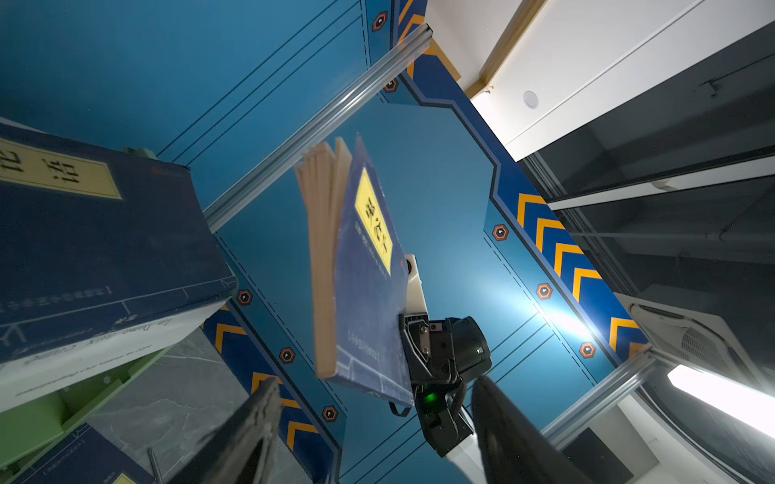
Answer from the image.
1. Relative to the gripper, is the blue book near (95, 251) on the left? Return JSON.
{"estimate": true}
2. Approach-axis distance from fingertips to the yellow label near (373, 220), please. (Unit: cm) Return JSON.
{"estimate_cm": 10.8}
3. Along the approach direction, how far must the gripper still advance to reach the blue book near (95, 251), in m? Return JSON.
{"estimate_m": 0.088}
